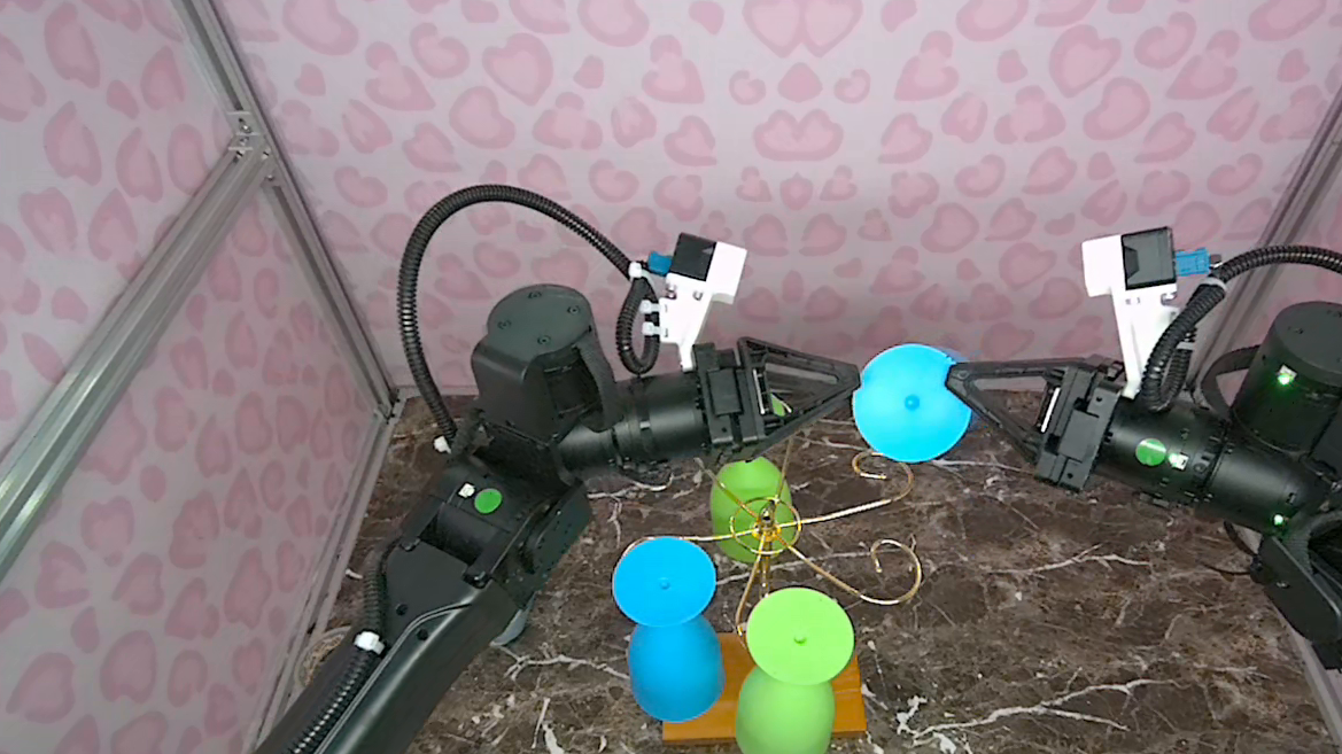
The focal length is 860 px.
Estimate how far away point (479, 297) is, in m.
1.140
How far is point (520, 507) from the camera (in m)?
0.473
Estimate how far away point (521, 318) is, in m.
0.465
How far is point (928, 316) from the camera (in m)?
1.168
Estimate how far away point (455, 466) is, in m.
0.496
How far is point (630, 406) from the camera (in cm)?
52.1
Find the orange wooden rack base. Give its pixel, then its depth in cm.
(848, 698), 91.8 cm
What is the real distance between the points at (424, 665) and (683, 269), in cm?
27.9
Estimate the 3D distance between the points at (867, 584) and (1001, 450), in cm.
28.8
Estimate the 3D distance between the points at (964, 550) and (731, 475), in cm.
40.3
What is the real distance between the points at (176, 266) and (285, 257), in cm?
25.7
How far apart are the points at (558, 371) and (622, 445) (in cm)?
7.6
